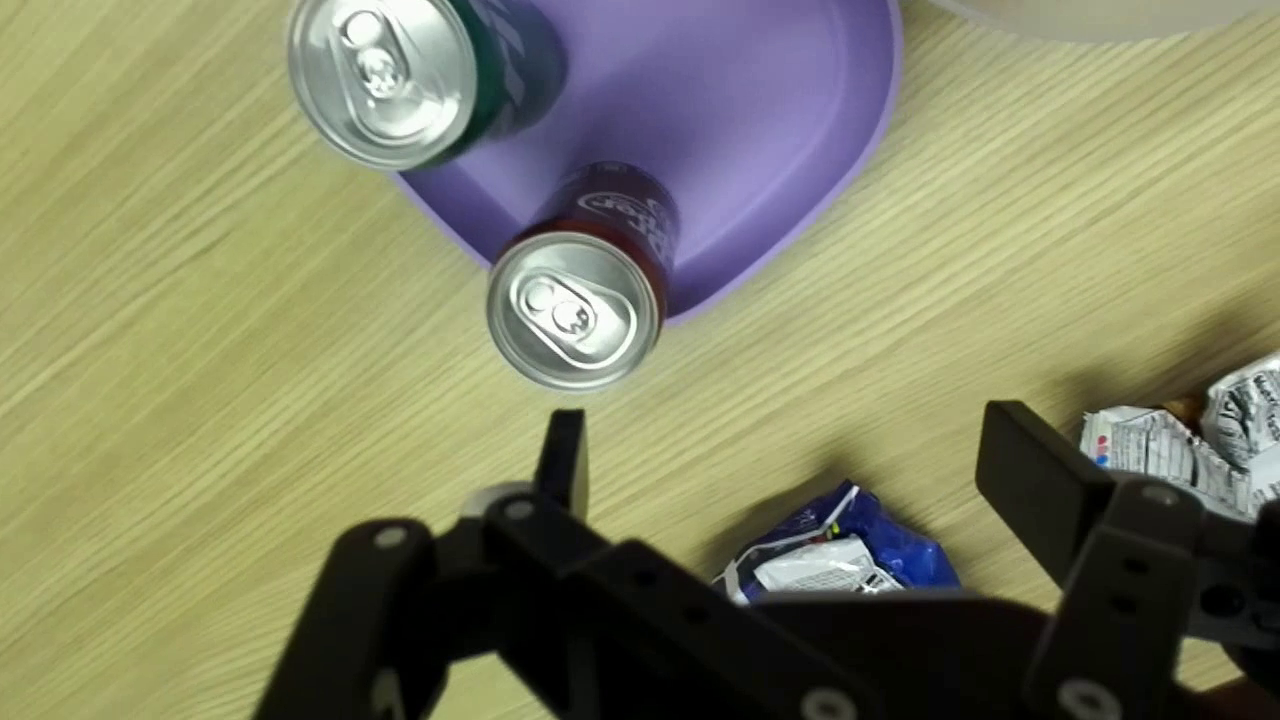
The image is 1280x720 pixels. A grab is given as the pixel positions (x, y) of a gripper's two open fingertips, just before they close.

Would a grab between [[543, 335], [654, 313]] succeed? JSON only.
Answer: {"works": false, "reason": "too_narrow"}

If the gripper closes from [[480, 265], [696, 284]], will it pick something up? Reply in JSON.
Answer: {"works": true}

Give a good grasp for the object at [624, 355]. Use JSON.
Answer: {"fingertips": [[486, 228], [688, 328]]}

